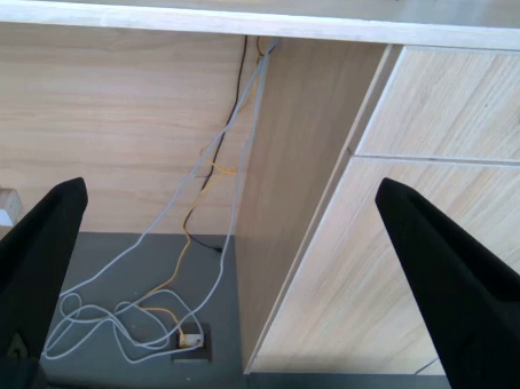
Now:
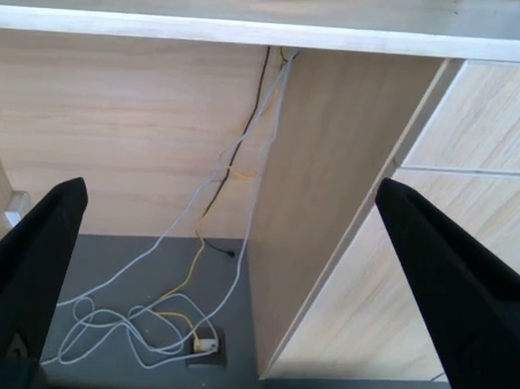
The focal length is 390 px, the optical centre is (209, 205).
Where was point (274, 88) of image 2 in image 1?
[253, 83]
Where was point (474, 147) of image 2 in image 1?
[425, 134]
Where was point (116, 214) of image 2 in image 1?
[103, 211]
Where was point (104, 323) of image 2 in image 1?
[91, 318]
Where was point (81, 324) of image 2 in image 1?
[68, 320]
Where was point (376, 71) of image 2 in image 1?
[335, 61]
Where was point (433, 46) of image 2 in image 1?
[369, 31]
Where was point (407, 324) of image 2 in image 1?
[382, 317]
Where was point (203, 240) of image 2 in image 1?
[189, 237]
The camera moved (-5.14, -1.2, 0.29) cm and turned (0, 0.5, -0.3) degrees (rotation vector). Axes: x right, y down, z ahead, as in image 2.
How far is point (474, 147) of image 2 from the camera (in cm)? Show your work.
Same point in image 1: (425, 134)
Lens distortion: small
Corrected for the turn = (425, 134) rotated by (0, -0.5, 0.3) degrees = (421, 135)
Disparity in x = 421 − 474 = -53 px
Pixels from centre = 421 − 209 = 212 px
Depth = (focal length × move right − pixels from centre × move ahead) / disparity = (390 × (-5.14) − 212 × 0.29) / (-53) = (-2004.6 − 61.48) / (-53) = -2066.08 / (-53) = 39.0 cm
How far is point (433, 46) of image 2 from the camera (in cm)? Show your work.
Same point in image 1: (369, 31)
Lens distortion: small
Corrected for the turn = (369, 31) rotated by (0, -0.5, 0.3) degrees = (366, 32)
Disparity in x = 366 − 433 = -67 px
Pixels from centre = 366 − 209 = 157 px
Depth = (focal length × move right − pixels from centre × move ahead) / disparity = (390 × (-5.14) − 157 × 0.29) / (-67) = (-2004.6 − 45.53) / (-67) = -2050.13 / (-67) = 30.6 cm
